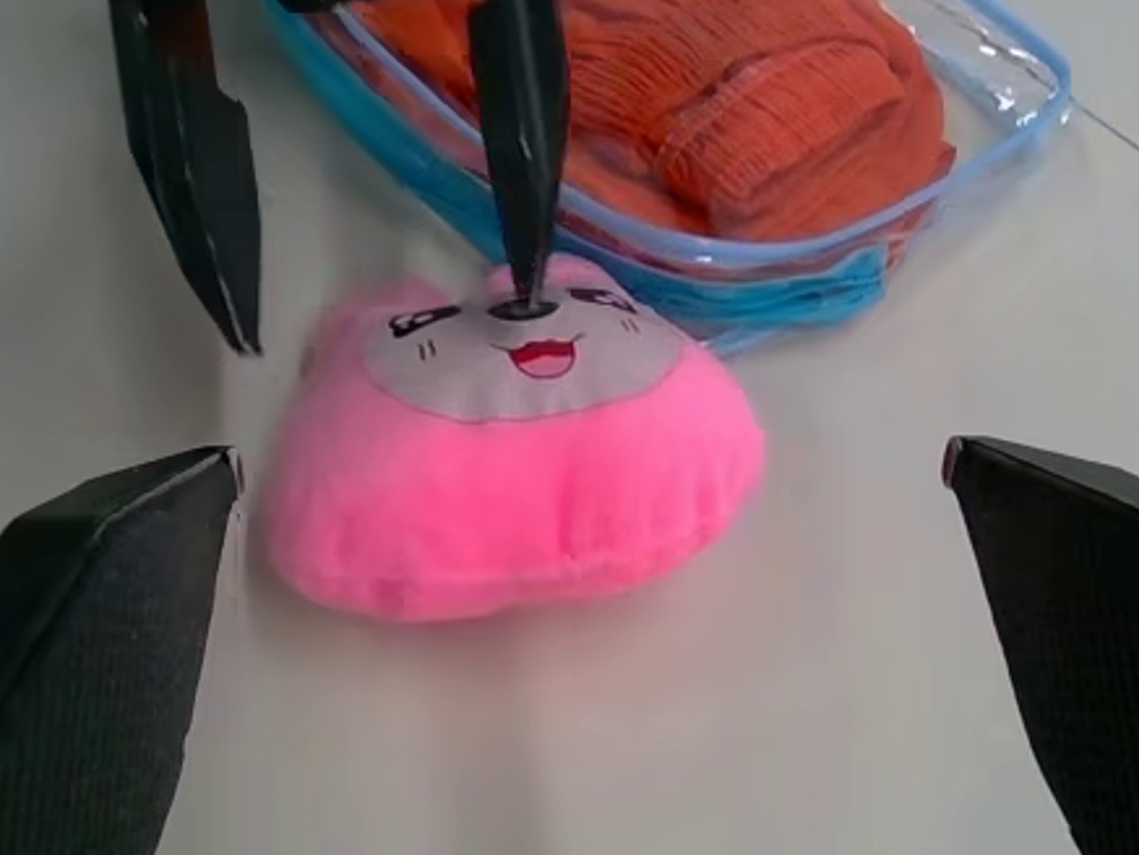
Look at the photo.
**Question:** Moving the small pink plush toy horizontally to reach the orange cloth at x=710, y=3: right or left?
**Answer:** right

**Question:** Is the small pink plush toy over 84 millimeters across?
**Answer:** no

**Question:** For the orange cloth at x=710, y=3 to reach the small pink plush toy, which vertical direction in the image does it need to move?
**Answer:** down

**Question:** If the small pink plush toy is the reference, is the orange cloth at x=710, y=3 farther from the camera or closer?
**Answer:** farther

